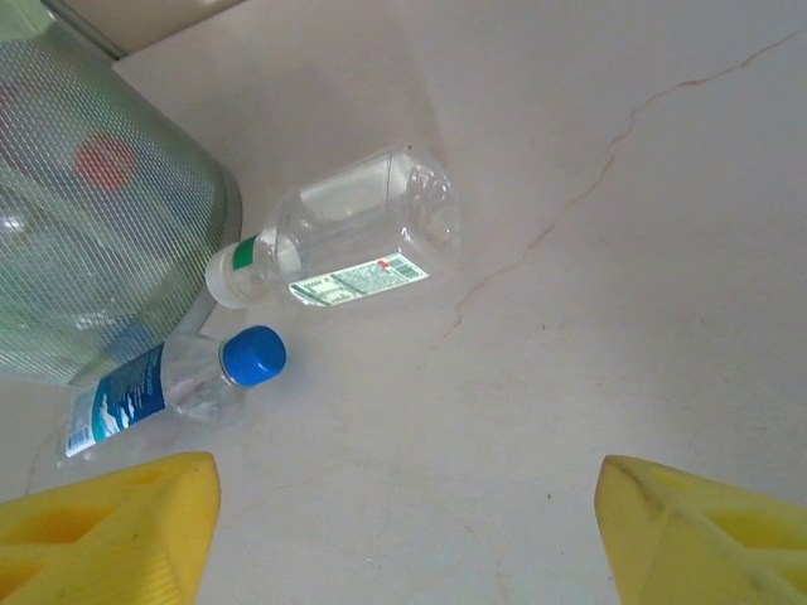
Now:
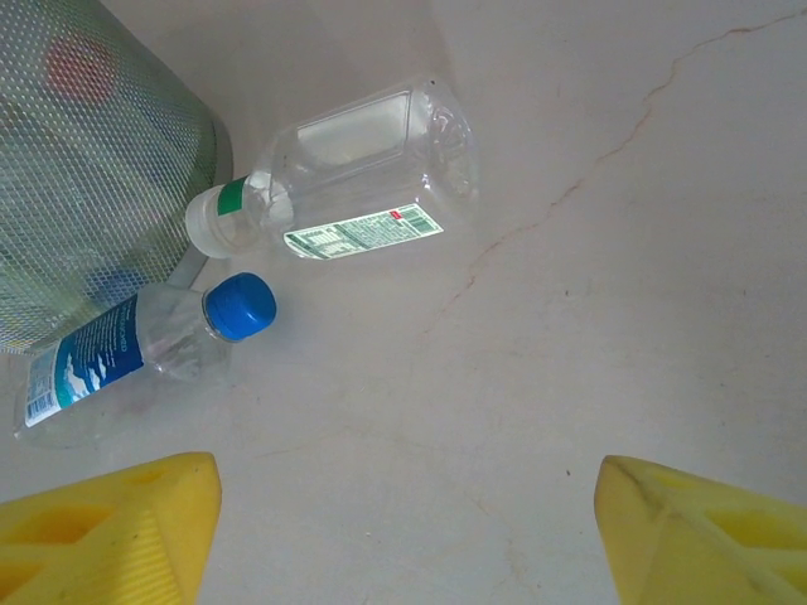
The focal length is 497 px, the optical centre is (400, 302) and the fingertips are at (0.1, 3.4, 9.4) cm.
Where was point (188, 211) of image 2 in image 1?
[208, 268]
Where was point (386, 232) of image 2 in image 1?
[377, 279]
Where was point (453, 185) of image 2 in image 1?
[436, 235]
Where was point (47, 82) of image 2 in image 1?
[72, 181]
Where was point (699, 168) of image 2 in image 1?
[657, 207]
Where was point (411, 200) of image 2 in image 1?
[395, 251]
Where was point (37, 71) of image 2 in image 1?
[63, 173]
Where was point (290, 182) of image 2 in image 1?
[296, 237]
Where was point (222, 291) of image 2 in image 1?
[236, 343]
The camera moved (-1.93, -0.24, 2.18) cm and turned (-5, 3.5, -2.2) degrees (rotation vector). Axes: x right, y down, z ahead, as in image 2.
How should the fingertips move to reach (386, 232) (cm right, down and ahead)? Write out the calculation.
Match in image 1: (377, 279)
Lens distortion: small
Without the rotation = (377, 279) rotated by (5, -3.5, 2.2) degrees = (348, 234)
Disparity in x = 348 − 386 = -38 px
Pixels from centre = 348 − 400 = -52 px
Depth = (focal length × move right − pixels from centre × move ahead) ÷ disparity = (497 × (-1.93) − (-52) × 2.18) ÷ (-38) = (-959.21 − (-113.36)) ÷ (-38) = -845.85 ÷ (-38) = 22.3 cm
Right of the camera = (x − centre x) × depth ÷ focal length = (386 − 400) × 22.3 ÷ 497 = -0.6 cm
Down from the camera = (y − centre y) × depth ÷ focal length = (232 − 302) × 22.3 ÷ 497 = -3.1 cm
Offset = (right, down, depth) − fingertips = (-0.6, -3.1, 22.3) − (0.1, 3.4, 9.4) = (-0.7, -6.5, 12.9) cm
Would closing now pinch that exact spot? no
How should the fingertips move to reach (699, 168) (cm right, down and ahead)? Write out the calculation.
Match in image 1: (657, 207)
Lens distortion: small
Without the rotation = (657, 207) rotated by (5, -3.5, 2.2) degrees = (628, 174)
Disparity in x = 628 − 699 = -71 px
Pixels from centre = 628 − 400 = 228 px
Depth = (focal length × move right − pixels from centre × move ahead) ÷ disparity = (497 × (-1.93) − 228 × 2.18) ÷ (-71) = (-959.21 − 497.04) ÷ (-71) = -1456.25 ÷ (-71) = 20.5 cm
Right of the camera = (x − centre x) × depth ÷ focal length = (699 − 400) × 20.5 ÷ 497 = 12.3 cm
Down from the camera = (y − centre y) × depth ÷ focal length = (168 − 302) × 20.5 ÷ 497 = -5.5 cm
Offset = (right, down, depth) − fingertips = (12.3, -5.5, 20.5) − (0.1, 3.4, 9.4) = (12.2, -8.9, 11.1) cm
Would closing now pinch that exact spot? no
